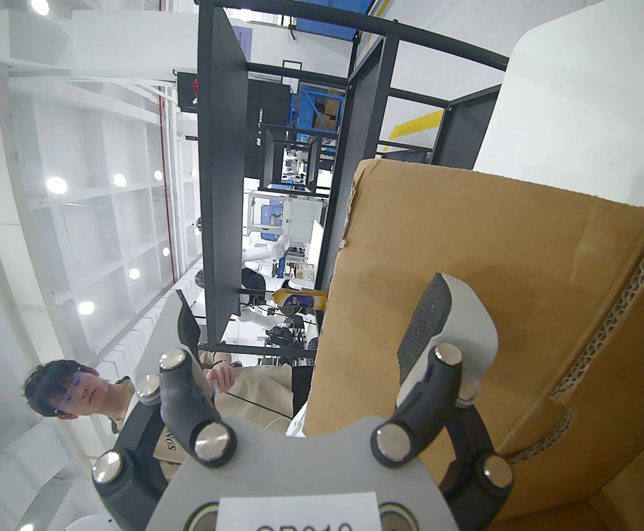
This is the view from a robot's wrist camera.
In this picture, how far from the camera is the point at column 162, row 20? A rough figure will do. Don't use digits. Two hundred forty-eight centimetres.
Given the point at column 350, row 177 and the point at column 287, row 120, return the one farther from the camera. The point at column 287, row 120.
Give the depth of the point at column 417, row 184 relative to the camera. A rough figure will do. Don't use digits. Eleven centimetres.
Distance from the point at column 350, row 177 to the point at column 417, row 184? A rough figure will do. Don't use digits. Fifty-one centimetres.
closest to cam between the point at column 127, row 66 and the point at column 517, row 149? The point at column 517, row 149.
